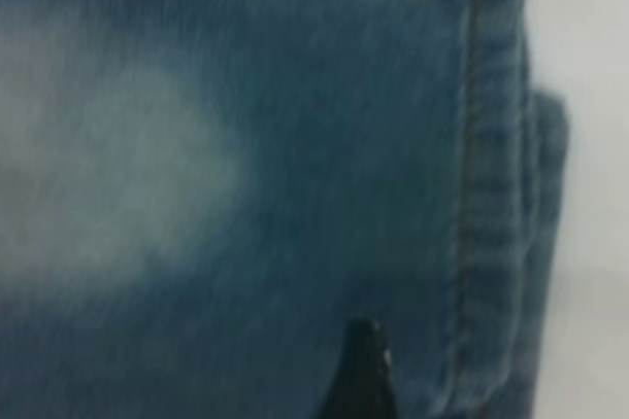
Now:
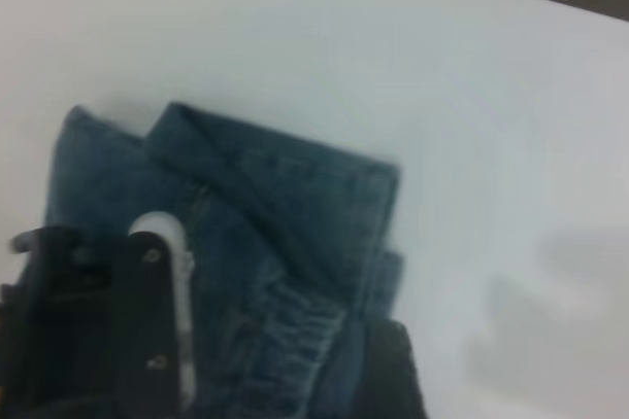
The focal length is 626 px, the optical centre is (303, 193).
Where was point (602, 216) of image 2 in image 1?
out of view
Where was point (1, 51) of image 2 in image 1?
out of view
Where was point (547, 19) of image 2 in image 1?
out of view
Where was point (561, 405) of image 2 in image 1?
out of view
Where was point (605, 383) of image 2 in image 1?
out of view
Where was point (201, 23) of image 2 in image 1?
out of view
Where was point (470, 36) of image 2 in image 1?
out of view
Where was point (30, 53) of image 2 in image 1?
out of view
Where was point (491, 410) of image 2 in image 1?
out of view
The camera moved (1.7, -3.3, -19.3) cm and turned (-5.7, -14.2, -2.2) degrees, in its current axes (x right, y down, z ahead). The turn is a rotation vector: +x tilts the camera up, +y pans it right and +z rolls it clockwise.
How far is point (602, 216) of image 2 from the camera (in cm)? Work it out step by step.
In image 1: out of view, so can't triangulate
Depth ≈ 38.7 cm
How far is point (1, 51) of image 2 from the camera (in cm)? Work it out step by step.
In image 1: out of view, so can't triangulate
Depth ≈ 52.1 cm
